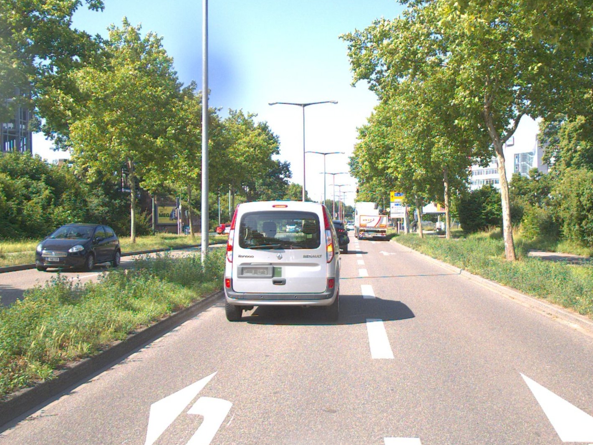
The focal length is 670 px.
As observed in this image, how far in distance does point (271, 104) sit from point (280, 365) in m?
45.3

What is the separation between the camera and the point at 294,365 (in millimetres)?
7195

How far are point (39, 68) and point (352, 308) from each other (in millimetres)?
16805

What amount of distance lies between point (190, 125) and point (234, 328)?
28.7 meters

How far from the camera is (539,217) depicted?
144 feet

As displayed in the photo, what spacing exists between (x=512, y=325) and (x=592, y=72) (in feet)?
54.2

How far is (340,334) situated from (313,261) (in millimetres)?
1142

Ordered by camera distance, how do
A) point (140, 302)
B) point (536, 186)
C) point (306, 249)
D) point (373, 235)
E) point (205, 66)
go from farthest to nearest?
1. point (536, 186)
2. point (373, 235)
3. point (205, 66)
4. point (140, 302)
5. point (306, 249)

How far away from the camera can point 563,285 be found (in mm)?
11944

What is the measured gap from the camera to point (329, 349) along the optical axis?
8.08 metres

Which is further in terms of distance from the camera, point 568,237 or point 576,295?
point 568,237

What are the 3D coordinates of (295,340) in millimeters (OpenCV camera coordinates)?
(-6, 1484, 8875)

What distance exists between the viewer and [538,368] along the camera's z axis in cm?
689

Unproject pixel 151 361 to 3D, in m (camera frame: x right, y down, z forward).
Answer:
(-1.57, 1.44, 7.41)

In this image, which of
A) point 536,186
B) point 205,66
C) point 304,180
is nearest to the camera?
point 205,66

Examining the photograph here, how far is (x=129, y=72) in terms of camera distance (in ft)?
117

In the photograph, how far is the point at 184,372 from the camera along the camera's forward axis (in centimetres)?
680

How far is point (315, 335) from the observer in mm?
9126

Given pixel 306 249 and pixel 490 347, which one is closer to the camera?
pixel 490 347

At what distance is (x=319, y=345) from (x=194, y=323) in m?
2.73

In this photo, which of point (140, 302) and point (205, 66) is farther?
point (205, 66)

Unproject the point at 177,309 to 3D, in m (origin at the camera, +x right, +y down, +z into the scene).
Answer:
(-1.84, 1.29, 10.55)

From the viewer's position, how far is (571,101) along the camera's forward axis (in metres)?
21.2
